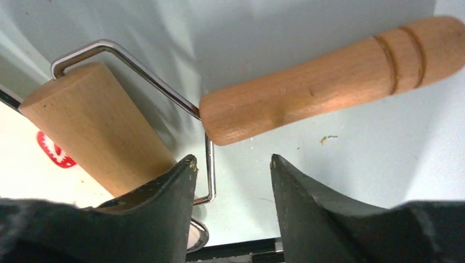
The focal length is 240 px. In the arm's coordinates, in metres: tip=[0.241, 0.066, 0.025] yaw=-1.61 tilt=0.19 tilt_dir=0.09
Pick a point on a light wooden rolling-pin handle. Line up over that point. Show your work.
Light wooden rolling-pin handle: pixel (412, 56)
Going straight down, the gripper lands at: (234, 143)
Offset right in the picture ≈ 0.072 m
Offset up in the picture ≈ 0.072 m
Picture right, in the arm's axes = (cos(yaw), sin(yaw)) = (cos(-1.61), sin(-1.61)) = (-0.039, -0.999)
Picture up, in the arm's axes = (-sin(yaw), cos(yaw)) = (0.999, -0.039)
Move = offset right × picture right + offset up × picture up = 0.072 × (-0.039, -0.999) + 0.072 × (0.999, -0.039) = (0.069, -0.075) m
Target = tip + move = (0.241, 0.066) + (0.069, -0.075) = (0.310, -0.009) m
Length of the move = √(0.069² + (-0.075)²) = 0.102 m
Lined up already (within 0.02 m)? 0.102 ≥ 0.02, so no
